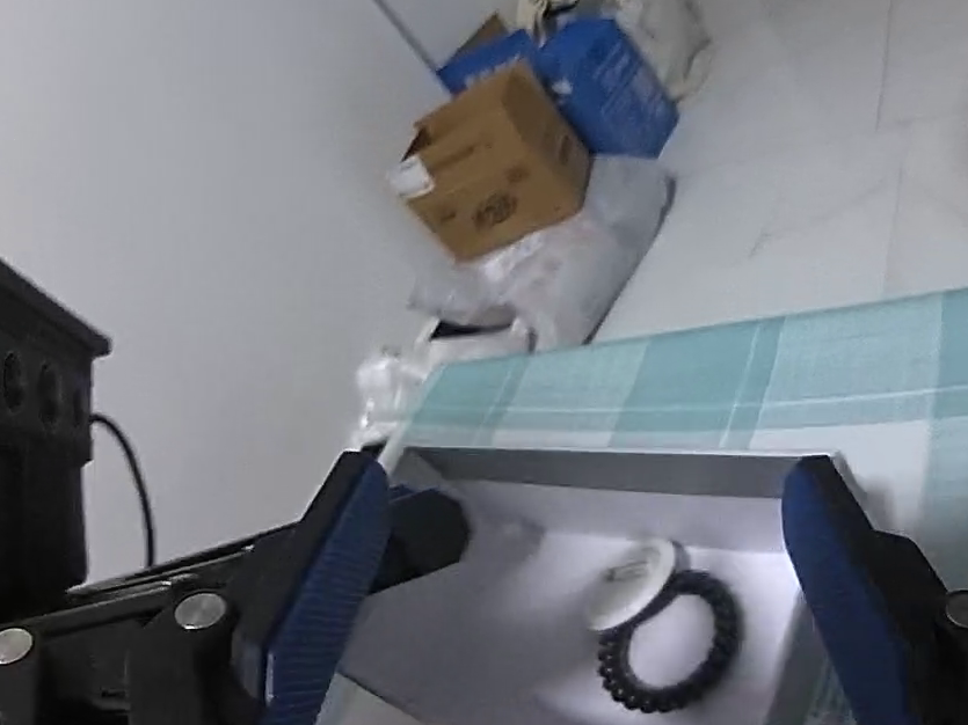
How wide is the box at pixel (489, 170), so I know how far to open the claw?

29.3 centimeters

